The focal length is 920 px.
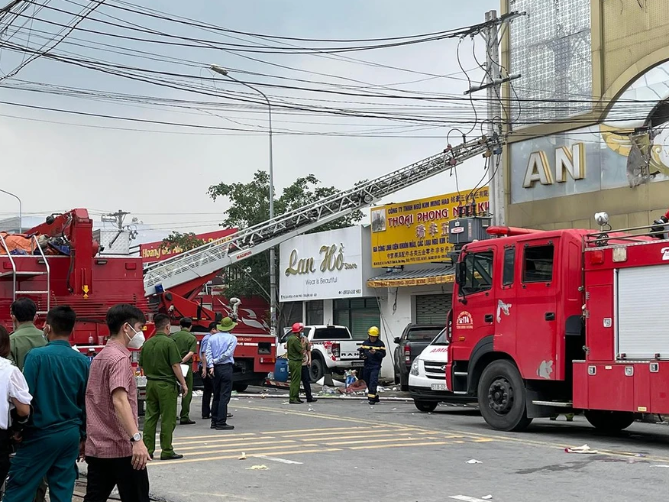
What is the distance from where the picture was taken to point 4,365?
6.37 m

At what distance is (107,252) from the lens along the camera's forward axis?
16403 mm

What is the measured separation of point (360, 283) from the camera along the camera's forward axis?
31908 millimetres

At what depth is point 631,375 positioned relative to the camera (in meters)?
12.2

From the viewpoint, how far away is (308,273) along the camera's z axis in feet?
113

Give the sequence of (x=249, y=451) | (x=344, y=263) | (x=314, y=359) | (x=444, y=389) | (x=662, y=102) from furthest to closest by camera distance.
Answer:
(x=344, y=263) > (x=314, y=359) > (x=662, y=102) > (x=444, y=389) > (x=249, y=451)

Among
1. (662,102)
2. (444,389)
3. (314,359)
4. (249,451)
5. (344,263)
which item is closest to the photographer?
(249,451)

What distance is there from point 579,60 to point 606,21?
1201mm

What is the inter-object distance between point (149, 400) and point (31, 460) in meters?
5.07

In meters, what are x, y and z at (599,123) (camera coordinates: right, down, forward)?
(6.66, -3.20, 23.02)

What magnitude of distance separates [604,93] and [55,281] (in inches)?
567

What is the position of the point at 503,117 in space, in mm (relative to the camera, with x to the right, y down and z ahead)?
(4657, -3679, 25234)

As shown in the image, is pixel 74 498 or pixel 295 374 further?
pixel 295 374

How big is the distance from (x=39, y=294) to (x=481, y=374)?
734 centimetres

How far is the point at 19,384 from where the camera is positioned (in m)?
6.33

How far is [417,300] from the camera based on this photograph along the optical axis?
99.8 ft

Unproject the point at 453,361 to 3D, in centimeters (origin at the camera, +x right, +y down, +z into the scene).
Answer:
(201, 187, 1552)

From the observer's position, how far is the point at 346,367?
2668 cm

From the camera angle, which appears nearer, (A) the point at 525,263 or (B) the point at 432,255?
(A) the point at 525,263

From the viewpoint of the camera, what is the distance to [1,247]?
15.1 metres

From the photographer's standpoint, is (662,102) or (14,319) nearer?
(14,319)

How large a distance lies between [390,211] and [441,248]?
3.16m

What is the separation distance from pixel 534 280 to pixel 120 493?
29.0 feet
